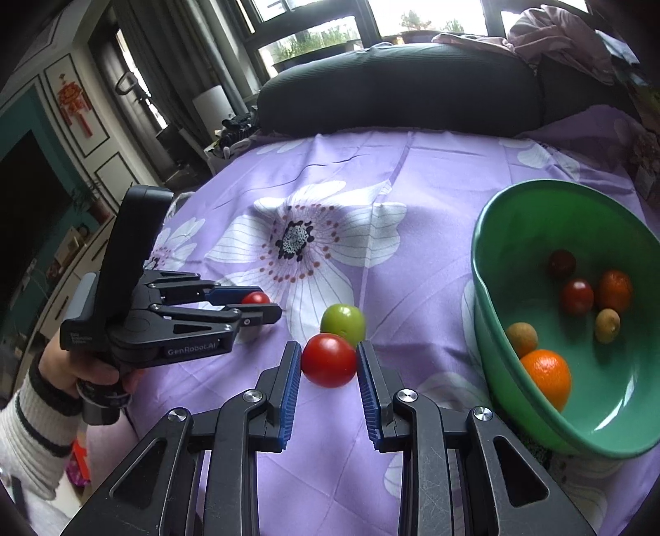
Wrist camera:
- Measure the surface at <338, 234> to the surface at <370, 150>, straight line.
a) 15.1 cm
b) 24.3 cm
c) 9.4 cm
- b
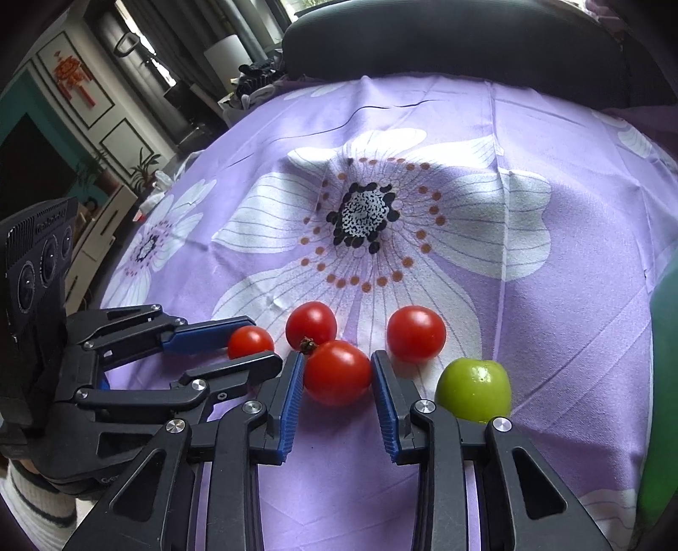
- Measure the surface at <398, 367> to the surface at <487, 324>, straight line.
a) 8.0 cm
b) 5.0 cm
- b
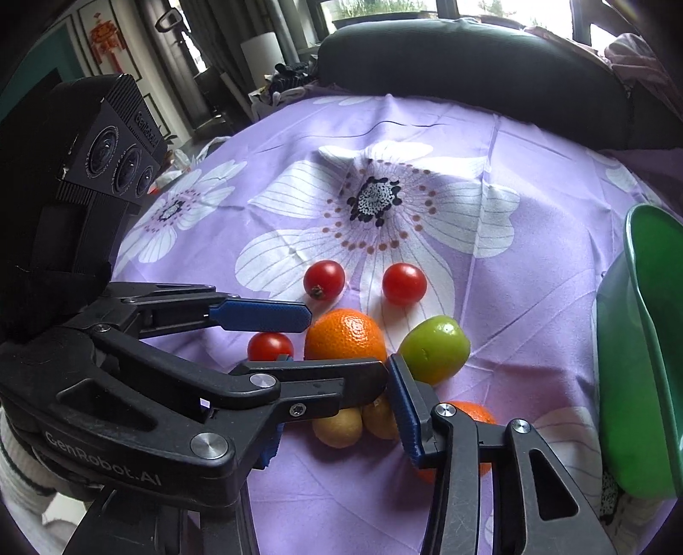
- Measure the surface at <462, 114> to the surface at <453, 126>, straight line.
a) 2.2 cm
b) 7.7 cm
c) 14.5 cm
d) 4.1 cm
- b
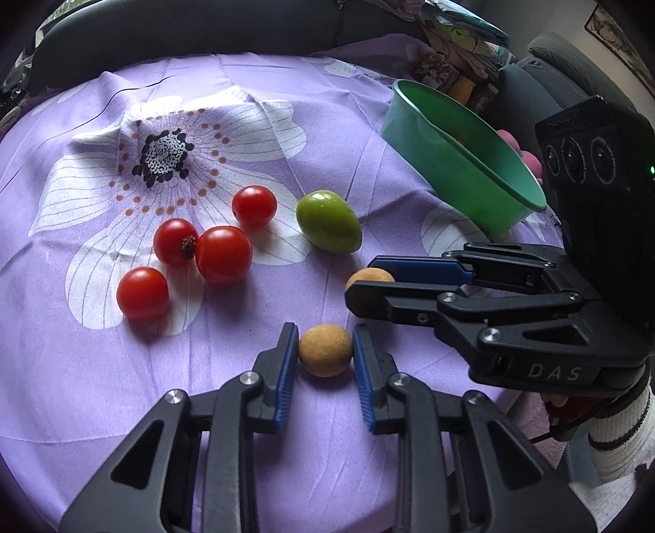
- Measure the surface at <477, 376> to the surface at <167, 110>, straight line.
a) 13.3 cm
b) 26.8 cm
- b
